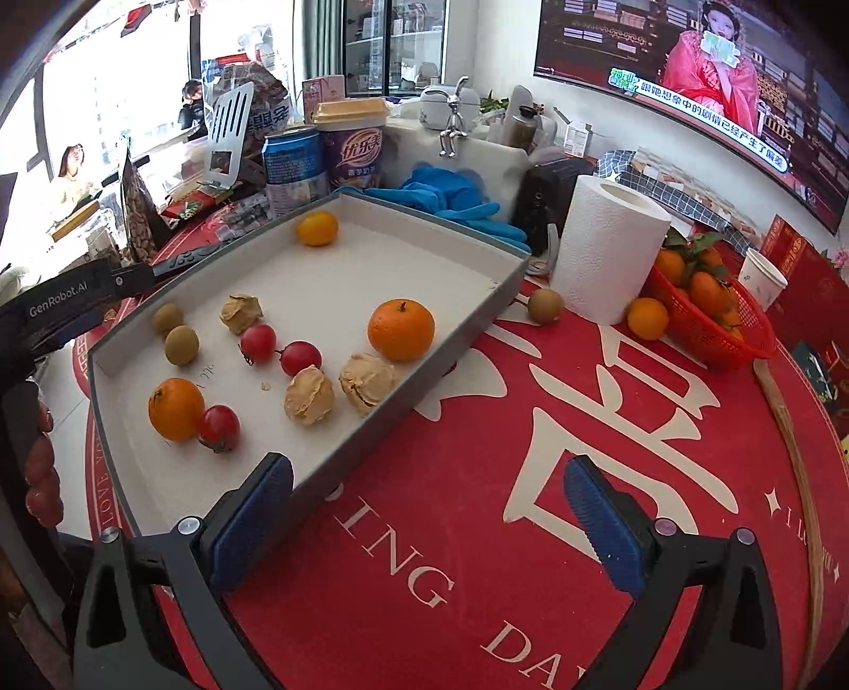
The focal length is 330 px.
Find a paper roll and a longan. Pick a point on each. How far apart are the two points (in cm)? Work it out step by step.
Paper roll: pixel (605, 255), depth ≈ 19.7 cm
Longan: pixel (545, 305), depth ≈ 21.4 cm
Gap across the image ≈ 5.6 cm
Depth gap = 21.4 − 19.7 = 1.7 cm
Distance = √(gap across the image² + depth gap²) = √(5.6² + 1.7²) = 5.9 cm
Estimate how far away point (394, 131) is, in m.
0.292
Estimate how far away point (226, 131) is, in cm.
27.0
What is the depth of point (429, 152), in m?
0.281
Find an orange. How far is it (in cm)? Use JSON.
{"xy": [648, 318], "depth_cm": 20.8}
